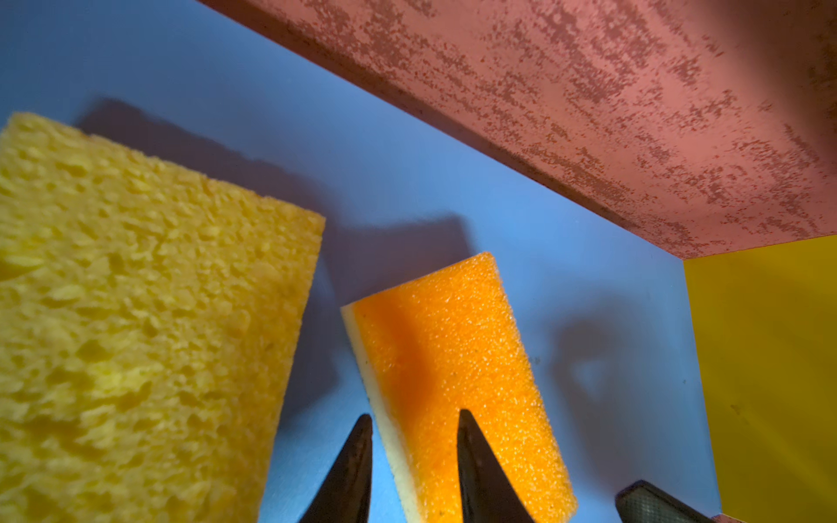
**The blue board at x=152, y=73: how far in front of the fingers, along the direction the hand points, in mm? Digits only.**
54

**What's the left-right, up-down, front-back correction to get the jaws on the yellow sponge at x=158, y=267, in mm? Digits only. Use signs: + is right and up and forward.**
(-69, 51, 7)

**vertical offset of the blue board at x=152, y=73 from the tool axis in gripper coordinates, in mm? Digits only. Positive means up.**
96

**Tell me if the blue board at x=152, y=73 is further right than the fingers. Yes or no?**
no

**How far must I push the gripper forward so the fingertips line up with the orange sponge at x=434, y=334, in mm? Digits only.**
25

